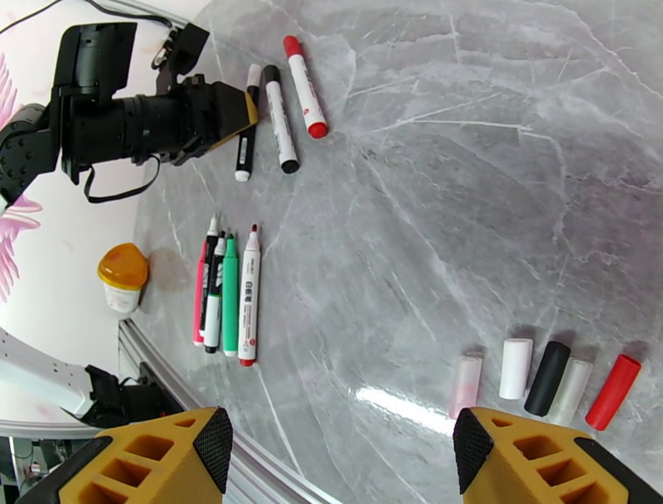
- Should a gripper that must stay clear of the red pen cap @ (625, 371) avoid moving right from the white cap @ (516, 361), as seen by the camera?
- Yes.
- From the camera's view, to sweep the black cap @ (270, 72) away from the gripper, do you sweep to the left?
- Yes.
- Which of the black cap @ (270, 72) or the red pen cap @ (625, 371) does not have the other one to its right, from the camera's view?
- The red pen cap.
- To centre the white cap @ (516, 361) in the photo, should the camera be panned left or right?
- Right.
